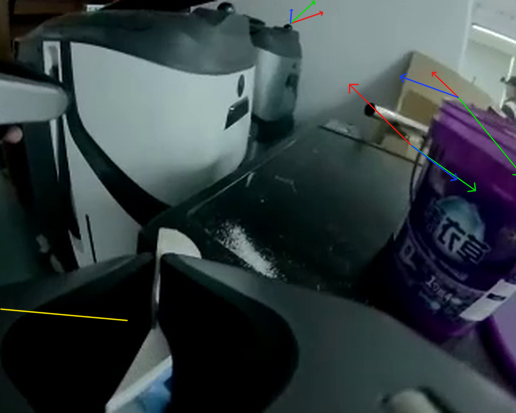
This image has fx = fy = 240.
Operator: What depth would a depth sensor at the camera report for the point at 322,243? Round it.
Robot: 28 centimetres.
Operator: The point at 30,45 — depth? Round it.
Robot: 30 centimetres.
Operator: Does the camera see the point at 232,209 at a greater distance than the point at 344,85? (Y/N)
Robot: N.
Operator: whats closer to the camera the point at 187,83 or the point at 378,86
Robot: The point at 187,83.
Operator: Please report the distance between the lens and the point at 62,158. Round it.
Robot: 43 centimetres.
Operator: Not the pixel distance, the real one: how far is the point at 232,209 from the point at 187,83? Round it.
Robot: 24 centimetres.
